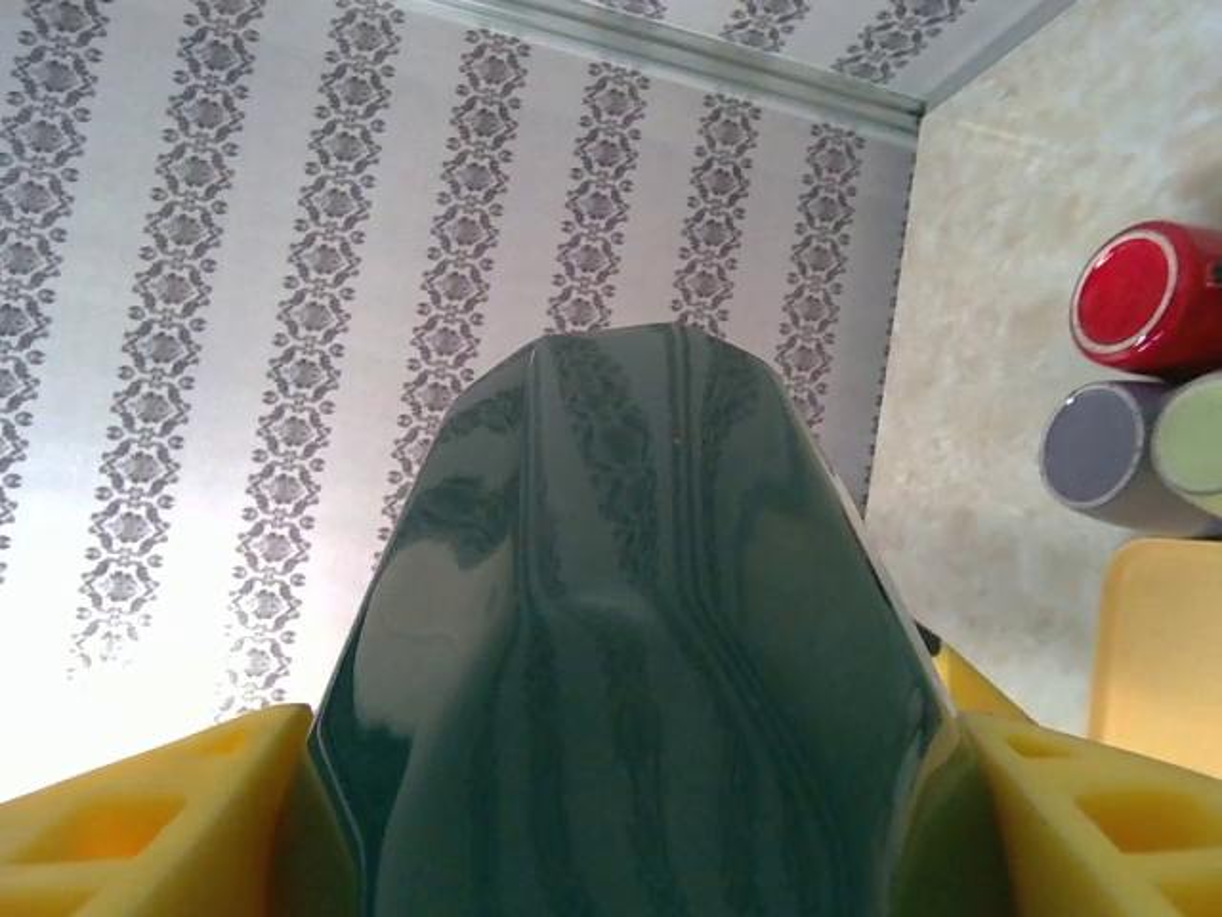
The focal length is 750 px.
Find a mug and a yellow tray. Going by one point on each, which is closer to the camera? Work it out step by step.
Mug: at (1148, 295), depth ≈ 40.2 cm
Yellow tray: at (1156, 692), depth ≈ 44.7 cm
Comparison: 40.2 < 44.7
Answer: mug
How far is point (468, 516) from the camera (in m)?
0.096
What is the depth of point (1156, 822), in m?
0.071
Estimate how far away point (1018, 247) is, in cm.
63.8
